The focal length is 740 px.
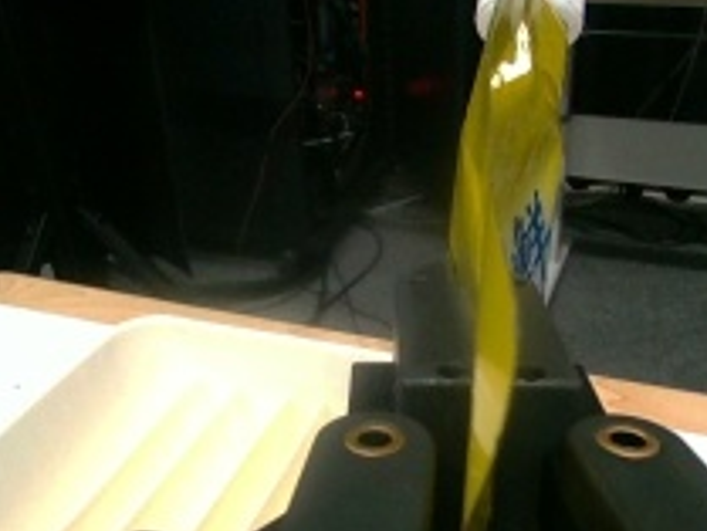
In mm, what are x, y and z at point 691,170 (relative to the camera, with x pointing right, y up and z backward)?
(770, 215, -1644)

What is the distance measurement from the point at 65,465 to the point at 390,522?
0.328m

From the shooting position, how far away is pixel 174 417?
0.381 m

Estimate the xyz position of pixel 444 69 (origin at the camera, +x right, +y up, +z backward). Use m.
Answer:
(0.260, 0.551, -2.081)

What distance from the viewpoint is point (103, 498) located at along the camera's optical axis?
327 millimetres

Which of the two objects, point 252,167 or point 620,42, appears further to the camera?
point 620,42

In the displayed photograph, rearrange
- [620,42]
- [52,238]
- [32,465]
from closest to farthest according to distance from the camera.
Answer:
[32,465]
[52,238]
[620,42]

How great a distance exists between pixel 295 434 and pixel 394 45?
1874 millimetres

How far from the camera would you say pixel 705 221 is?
201.3 cm

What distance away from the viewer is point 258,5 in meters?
1.454

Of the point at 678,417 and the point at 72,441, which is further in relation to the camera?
the point at 678,417

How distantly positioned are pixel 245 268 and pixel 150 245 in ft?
0.708

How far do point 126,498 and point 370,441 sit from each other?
295 mm

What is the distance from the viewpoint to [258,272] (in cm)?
171.0

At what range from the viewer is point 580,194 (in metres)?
2.123

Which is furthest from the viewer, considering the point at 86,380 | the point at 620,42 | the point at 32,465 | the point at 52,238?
the point at 620,42

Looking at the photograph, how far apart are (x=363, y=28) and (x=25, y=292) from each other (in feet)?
5.158

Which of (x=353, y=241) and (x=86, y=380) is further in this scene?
(x=353, y=241)

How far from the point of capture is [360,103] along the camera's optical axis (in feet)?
6.661

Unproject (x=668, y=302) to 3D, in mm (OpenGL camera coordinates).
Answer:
(737, -87, -1684)

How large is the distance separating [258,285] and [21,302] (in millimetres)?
1061

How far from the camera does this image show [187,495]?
1.142 ft

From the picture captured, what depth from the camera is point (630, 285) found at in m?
1.752
